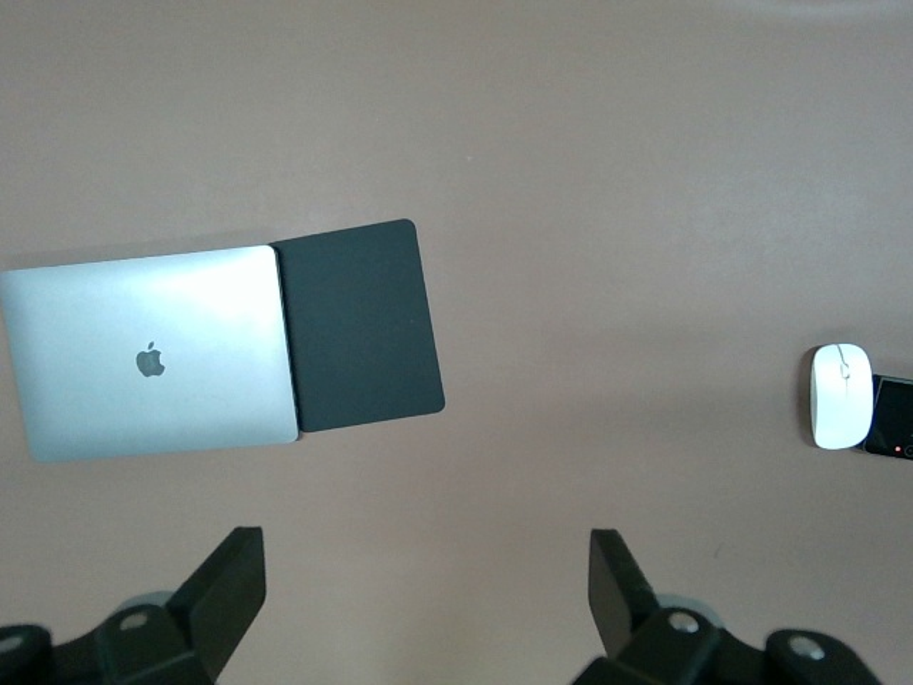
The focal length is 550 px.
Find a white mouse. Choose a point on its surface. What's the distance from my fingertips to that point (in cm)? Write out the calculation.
Where the fingertips would meet: pixel (426, 557), depth ≈ 16.4 cm
White mouse: pixel (842, 370), depth ≈ 56.6 cm
Ahead = object depth − fingertip depth = 56.6 − 16.4 = 40.2 cm
Right of the fingertips ≈ 40.4 cm
Down from the fingertips ≈ -4.0 cm
Straight-line distance = √(ahead² + right² + down²) = √(40.2² + 40.4² + (-4.0)²) = 57.1 cm
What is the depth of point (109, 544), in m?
0.626
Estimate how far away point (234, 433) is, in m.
0.600
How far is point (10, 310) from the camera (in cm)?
58.8
